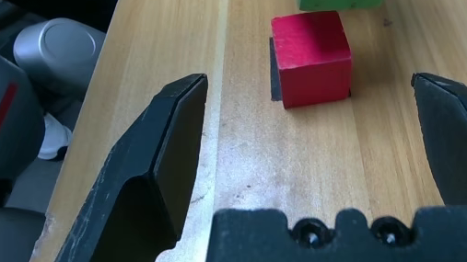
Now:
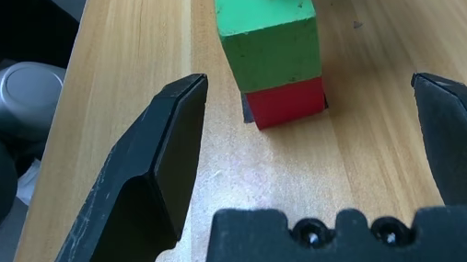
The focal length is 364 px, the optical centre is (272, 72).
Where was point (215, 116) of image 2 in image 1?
[244, 90]
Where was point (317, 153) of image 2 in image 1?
[336, 136]
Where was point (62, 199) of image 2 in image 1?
[98, 146]
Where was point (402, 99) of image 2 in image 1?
hidden
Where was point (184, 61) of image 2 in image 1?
[219, 35]
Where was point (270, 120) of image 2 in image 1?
[296, 101]
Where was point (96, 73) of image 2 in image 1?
[135, 36]
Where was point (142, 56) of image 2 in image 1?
[179, 26]
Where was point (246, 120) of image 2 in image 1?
[273, 98]
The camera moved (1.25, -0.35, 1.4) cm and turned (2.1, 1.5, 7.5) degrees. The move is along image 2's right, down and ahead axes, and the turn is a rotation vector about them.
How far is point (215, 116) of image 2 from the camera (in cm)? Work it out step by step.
Same point in image 1: (244, 90)
Lens distortion: small
Corrected for the turn = (244, 90) rotated by (-2.1, -1.5, -7.5) degrees = (238, 108)
Disparity in x = 238 − 215 = 23 px
Pixels from centre = 238 − 272 = -34 px
Depth = (focal length × move right − pixels from centre × move ahead) / disparity = (364 × 1.25 − (-34) × 1.4) / 23 = (455 − (-47.6)) / 23 = 502.6 / 23 = 21.9 cm
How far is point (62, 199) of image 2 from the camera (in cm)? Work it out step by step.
Same point in image 1: (98, 146)
Lens distortion: small
Corrected for the turn = (98, 146) rotated by (-2.1, -1.5, -7.5) degrees = (97, 184)
Disparity in x = 97 − 62 = 35 px
Pixels from centre = 97 − 272 = -175 px
Depth = (focal length × move right − pixels from centre × move ahead) / disparity = (364 × 1.25 − (-175) × 1.4) / 35 = (455 − (-245)) / 35 = 700 / 35 = 20.0 cm
